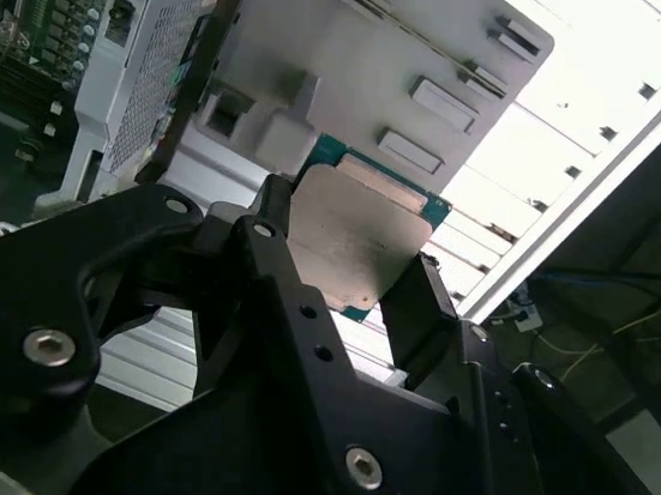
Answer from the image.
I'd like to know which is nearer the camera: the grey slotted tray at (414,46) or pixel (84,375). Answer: pixel (84,375)
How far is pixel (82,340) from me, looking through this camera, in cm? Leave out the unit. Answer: 6.2
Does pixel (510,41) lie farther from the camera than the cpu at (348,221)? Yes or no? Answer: yes
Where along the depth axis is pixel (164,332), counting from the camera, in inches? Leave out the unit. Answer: 20.9
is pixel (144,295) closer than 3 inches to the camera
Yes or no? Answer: no
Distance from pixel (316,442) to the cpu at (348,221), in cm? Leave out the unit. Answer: 8.6
